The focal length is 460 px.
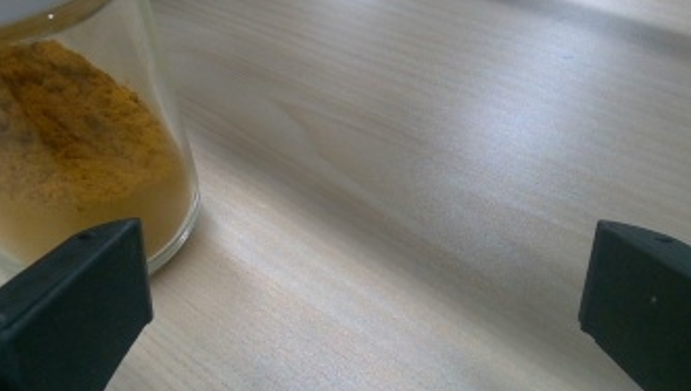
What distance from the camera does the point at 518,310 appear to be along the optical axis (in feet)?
0.55

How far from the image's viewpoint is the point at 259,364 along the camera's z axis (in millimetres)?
148

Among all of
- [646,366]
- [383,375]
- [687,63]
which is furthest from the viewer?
[687,63]

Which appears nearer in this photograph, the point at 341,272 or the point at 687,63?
the point at 341,272

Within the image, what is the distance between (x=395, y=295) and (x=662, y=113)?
0.19 metres

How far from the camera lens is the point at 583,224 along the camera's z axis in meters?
0.20

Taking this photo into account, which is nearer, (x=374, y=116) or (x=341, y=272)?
(x=341, y=272)

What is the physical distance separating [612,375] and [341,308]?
9.2cm

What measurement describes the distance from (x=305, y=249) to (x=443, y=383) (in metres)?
0.07

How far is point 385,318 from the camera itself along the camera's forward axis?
0.533 feet

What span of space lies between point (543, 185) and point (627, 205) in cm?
3.6

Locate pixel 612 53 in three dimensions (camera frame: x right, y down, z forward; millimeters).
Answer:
(169, -90, 296)

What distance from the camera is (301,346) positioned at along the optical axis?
154 millimetres

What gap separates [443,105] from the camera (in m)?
0.25

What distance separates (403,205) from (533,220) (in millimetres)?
55

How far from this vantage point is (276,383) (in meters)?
0.14

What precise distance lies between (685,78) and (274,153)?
0.821 ft

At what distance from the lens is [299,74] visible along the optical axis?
266 millimetres

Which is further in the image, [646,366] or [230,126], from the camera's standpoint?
[230,126]

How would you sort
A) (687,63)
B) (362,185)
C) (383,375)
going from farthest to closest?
(687,63) → (362,185) → (383,375)

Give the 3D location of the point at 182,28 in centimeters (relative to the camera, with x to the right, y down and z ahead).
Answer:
(-10.8, -11.1, 29.7)

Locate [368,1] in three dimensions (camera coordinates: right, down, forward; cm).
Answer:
(1.6, -14.1, 33.2)

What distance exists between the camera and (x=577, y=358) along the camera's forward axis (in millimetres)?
157
